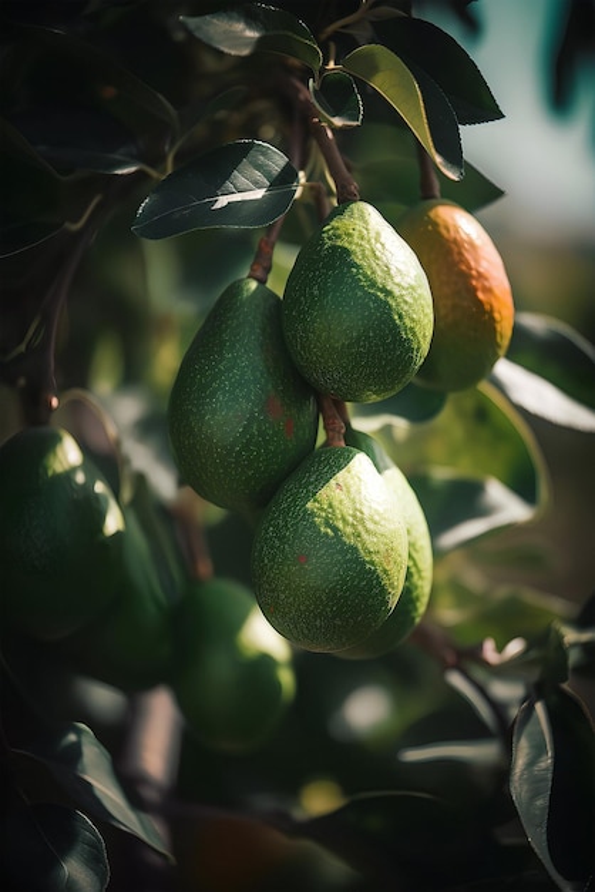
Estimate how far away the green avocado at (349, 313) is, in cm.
62.1
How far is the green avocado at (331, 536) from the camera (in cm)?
60.9
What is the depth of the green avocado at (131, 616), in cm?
87.2
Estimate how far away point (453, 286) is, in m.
0.723
